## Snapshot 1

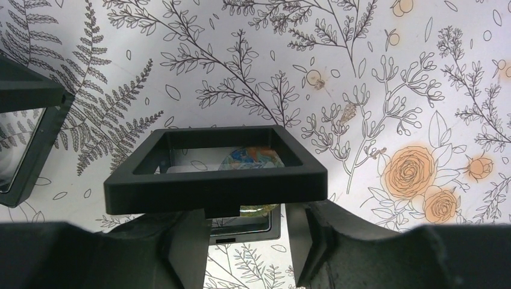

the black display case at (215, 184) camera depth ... 8.0 cm
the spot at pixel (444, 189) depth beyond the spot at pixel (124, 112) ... 4.1 cm
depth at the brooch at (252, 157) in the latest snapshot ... 14.3 cm
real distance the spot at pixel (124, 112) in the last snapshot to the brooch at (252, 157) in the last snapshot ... 7.6 cm
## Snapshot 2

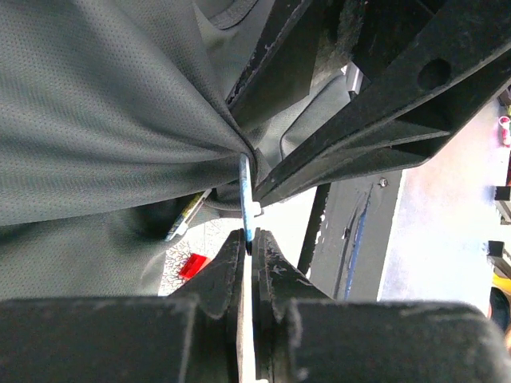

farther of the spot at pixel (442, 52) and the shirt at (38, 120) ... the shirt at (38, 120)
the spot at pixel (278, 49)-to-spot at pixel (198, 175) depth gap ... 3.5 cm
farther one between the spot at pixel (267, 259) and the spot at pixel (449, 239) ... the spot at pixel (449, 239)
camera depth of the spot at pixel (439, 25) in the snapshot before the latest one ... 15.8 cm
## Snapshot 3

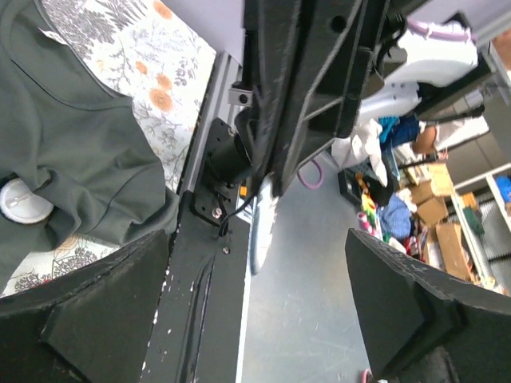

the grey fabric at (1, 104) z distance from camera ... 32.0 cm
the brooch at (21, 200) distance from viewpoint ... 30.2 cm
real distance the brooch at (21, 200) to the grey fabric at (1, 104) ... 9.5 cm
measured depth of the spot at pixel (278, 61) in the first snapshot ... 14.9 cm
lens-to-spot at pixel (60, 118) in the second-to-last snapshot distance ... 14.1 cm
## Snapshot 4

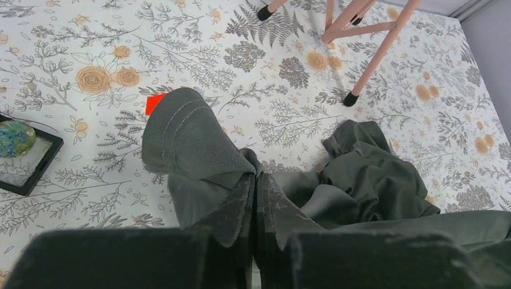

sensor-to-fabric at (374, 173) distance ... 44.2 cm
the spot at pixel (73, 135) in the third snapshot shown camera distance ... 36.5 cm
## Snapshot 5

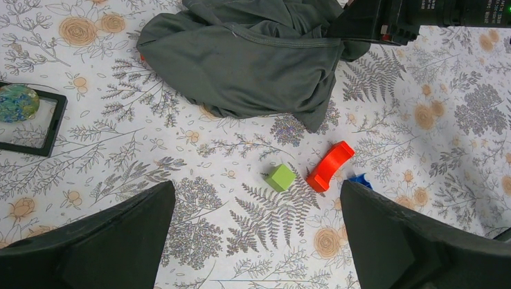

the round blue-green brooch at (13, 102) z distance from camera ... 30.7 cm
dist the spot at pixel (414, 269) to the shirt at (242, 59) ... 33.9 cm
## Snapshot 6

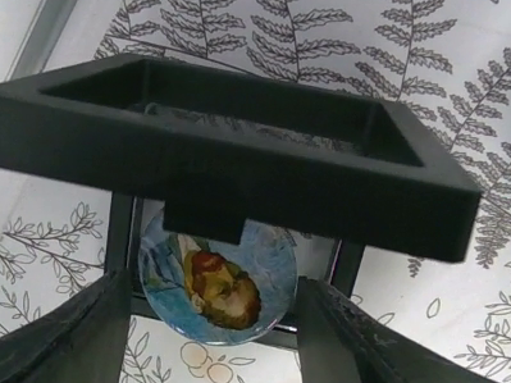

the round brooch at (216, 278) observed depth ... 14.5 cm
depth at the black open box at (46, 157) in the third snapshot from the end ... 32.4 cm
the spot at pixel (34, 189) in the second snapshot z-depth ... 13.6 cm
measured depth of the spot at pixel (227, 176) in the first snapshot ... 8.1 cm
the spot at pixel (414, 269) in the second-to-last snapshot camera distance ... 7.6 cm
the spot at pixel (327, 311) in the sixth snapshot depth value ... 11.2 cm
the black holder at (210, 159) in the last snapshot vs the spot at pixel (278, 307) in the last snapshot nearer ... the black holder at (210, 159) in the last snapshot
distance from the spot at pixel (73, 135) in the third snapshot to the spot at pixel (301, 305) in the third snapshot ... 40.2 cm
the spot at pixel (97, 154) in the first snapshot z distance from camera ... 14.7 cm
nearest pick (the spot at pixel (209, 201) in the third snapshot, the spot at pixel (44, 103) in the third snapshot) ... the spot at pixel (44, 103) in the third snapshot
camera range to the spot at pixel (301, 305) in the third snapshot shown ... 54.3 cm
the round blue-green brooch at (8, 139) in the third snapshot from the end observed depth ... 30.9 cm
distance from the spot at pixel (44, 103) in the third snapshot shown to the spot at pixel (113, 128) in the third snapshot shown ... 7.2 cm
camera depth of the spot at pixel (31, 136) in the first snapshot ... 13.2 cm
